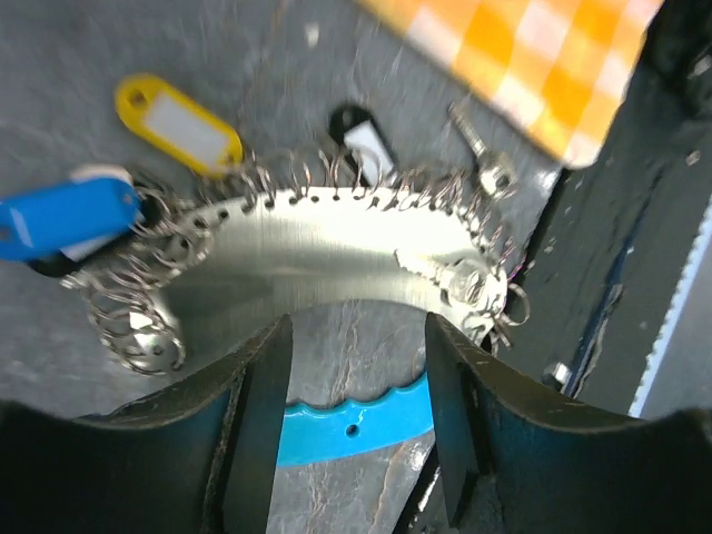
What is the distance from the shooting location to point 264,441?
105mm

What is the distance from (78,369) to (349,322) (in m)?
0.11

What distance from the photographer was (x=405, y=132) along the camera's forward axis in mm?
207

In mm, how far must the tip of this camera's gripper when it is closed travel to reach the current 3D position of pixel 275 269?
56

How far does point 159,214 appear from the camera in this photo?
16.9cm

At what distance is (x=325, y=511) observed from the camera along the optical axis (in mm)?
203

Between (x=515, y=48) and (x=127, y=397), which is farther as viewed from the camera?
(x=515, y=48)

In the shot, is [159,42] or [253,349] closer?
[253,349]

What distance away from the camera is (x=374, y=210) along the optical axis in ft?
0.67

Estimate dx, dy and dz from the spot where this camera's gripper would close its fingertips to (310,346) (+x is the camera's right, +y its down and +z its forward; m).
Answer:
(-0.021, 0.016, 0.046)

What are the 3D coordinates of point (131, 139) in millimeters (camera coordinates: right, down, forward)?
(-88, -49, 165)

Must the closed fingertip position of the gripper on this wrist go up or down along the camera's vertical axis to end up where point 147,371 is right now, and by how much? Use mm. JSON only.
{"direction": "down", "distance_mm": 22}

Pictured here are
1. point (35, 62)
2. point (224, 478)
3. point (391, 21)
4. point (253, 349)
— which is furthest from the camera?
point (391, 21)

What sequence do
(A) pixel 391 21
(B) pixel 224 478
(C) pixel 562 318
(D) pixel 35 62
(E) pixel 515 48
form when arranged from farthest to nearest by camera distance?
1. (C) pixel 562 318
2. (E) pixel 515 48
3. (A) pixel 391 21
4. (D) pixel 35 62
5. (B) pixel 224 478

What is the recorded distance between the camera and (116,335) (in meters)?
0.17

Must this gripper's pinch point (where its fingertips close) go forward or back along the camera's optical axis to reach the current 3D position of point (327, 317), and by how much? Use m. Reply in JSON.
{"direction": "forward", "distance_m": 0.049}

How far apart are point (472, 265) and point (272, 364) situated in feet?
0.46

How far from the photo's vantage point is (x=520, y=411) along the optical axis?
0.07 metres

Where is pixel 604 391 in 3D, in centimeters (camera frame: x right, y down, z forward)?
(14.6, 7.4, 26.0)

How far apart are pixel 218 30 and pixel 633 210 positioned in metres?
0.25

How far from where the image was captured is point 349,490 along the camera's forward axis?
20.7 centimetres

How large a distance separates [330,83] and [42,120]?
11.1 cm

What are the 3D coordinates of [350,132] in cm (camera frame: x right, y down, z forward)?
(-0.5, -6.1, 19.6)

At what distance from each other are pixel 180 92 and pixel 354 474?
7.25 inches

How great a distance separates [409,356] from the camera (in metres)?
0.21

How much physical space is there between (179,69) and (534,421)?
17.4 centimetres

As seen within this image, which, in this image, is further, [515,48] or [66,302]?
[515,48]
